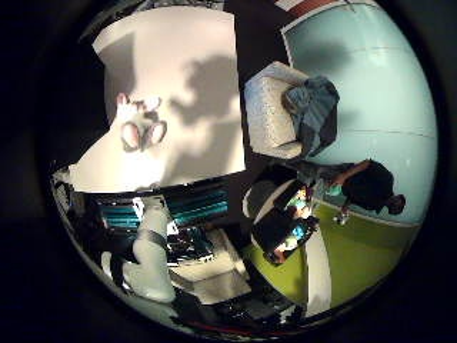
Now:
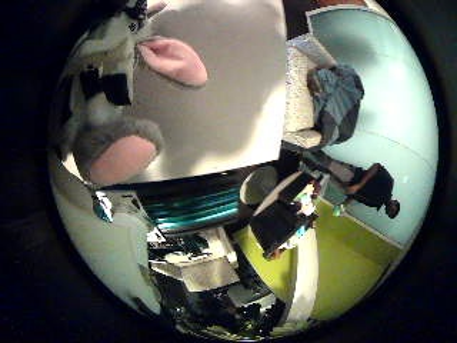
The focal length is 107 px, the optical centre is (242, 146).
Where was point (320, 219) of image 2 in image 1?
[324, 222]
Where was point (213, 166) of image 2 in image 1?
[205, 175]
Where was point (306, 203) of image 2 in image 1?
[301, 207]
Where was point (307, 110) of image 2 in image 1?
[286, 126]
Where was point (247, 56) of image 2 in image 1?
[215, 117]
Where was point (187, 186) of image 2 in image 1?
[193, 190]
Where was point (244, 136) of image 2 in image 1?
[220, 158]
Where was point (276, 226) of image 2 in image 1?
[273, 230]
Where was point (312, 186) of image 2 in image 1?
[304, 191]
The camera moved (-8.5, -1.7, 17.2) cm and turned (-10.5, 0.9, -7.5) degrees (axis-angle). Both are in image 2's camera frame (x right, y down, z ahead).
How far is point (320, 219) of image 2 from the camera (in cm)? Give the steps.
Same point in image 1: (324, 222)
Lens distortion: too large to triangulate
Estimated depth ≈ 119.5 cm
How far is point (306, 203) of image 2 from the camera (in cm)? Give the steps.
Same point in image 1: (301, 207)
Lens distortion: too large to triangulate
Estimated depth ≈ 76.9 cm
